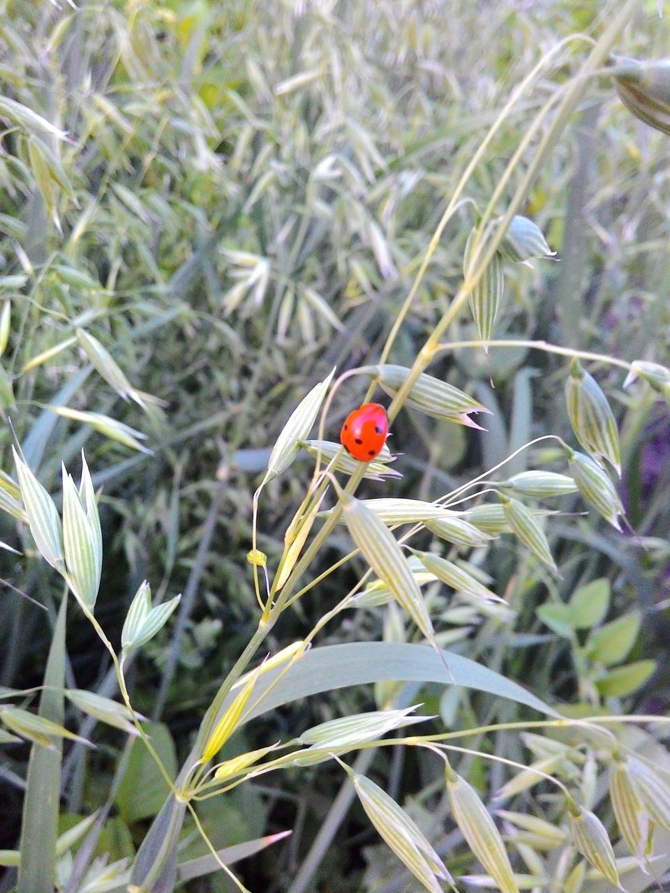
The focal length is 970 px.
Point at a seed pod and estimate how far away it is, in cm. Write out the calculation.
Location: (386, 561)
Edges: (342, 493), (435, 647)
Size in pixels = √((435 - 342)² + (647 - 493)²) = 180 px
Real size ≈ 2.2 cm
Depth = focal length × real size / size in pixels = 970 × 2.2 / 180 = 11.9 cm
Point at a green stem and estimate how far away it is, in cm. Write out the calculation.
Location: (539, 347)
Edges: (440, 344), (631, 365)
Size in pixels = √((631 - 440)² + (365 - 344)²) = 192 px
Real size ≈ 2.2 cm
Depth = focal length × real size / size in pixels = 970 × 2.2 / 192 = 11.1 cm
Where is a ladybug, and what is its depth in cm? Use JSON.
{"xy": [364, 431], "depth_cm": 11.1}
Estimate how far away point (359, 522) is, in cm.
11.6
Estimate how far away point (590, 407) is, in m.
0.131
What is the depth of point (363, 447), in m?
0.111
